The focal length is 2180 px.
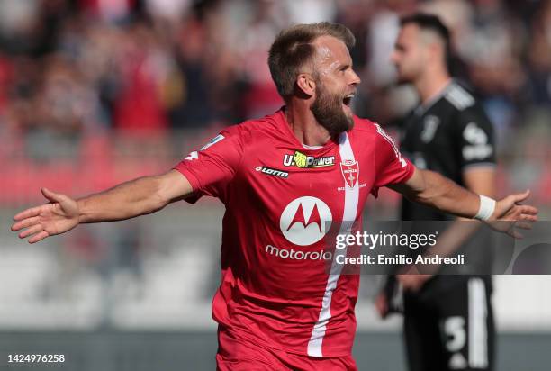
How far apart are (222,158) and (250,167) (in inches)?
7.0

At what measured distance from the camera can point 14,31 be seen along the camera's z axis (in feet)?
101

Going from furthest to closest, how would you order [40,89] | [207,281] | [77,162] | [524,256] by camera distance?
[40,89]
[77,162]
[207,281]
[524,256]

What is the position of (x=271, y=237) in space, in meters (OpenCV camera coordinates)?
(-0.02, 0.26, 10.89)

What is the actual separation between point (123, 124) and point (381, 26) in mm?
3567

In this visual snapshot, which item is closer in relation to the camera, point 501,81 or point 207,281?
point 207,281

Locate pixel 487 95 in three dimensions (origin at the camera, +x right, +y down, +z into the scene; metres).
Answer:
(2.81, -1.20, 28.91)

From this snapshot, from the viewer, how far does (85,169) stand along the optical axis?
79.1 feet

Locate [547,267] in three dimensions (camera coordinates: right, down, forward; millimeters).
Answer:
(2005, 607, 16031)

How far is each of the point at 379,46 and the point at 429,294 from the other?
13820 mm

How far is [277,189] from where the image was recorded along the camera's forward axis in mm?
10758

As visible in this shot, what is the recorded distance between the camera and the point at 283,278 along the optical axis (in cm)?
1095

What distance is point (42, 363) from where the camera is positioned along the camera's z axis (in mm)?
15273

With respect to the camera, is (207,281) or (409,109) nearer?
(207,281)

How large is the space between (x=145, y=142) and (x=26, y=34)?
5386 mm

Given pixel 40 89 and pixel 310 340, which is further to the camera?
pixel 40 89

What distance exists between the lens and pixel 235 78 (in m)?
28.1

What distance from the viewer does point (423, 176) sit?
11.7m

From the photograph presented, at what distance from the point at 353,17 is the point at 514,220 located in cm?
1694

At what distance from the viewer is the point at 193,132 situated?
2656cm

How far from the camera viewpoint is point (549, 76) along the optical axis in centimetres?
2914

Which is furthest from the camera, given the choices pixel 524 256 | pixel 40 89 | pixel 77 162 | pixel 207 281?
pixel 40 89

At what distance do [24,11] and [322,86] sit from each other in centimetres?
2081
